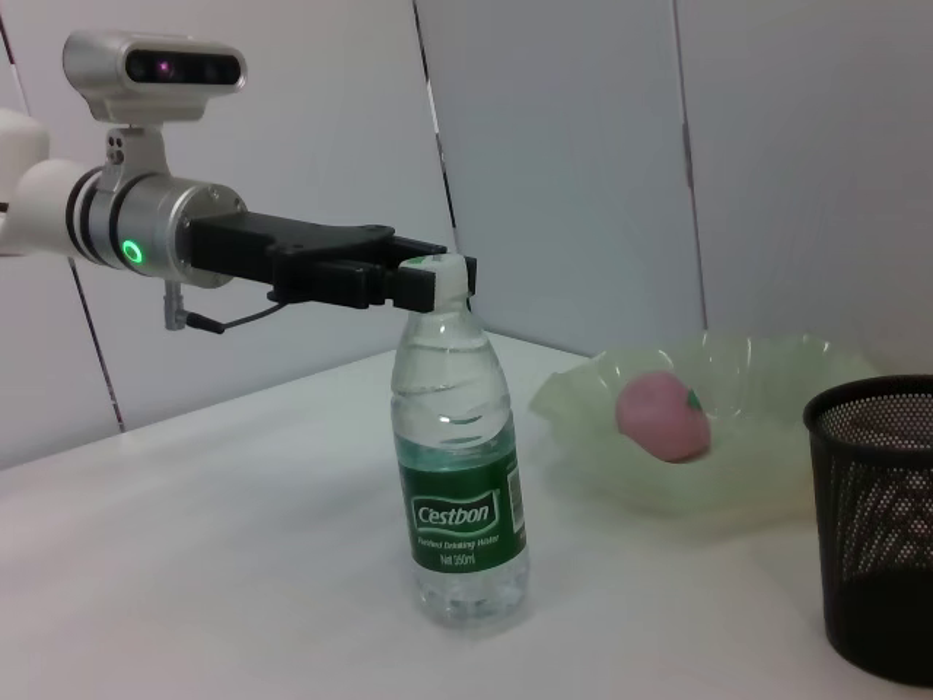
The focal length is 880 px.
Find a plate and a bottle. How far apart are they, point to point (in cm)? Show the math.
Plate: at (758, 483), depth ≈ 53.0 cm
Bottle: at (459, 467), depth ≈ 41.9 cm
Offset across the image ≈ 17.8 cm
Depth offset = 53.0 - 41.9 = 11.1 cm
Distance = sqrt(offset across the image^2 + depth offset^2) = sqrt(17.8^2 + 11.1^2) = 21.0 cm
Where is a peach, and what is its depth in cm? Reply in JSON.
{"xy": [664, 413], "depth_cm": 57.9}
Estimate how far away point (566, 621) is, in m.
0.44
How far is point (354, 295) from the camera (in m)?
0.40
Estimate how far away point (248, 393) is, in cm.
94.1
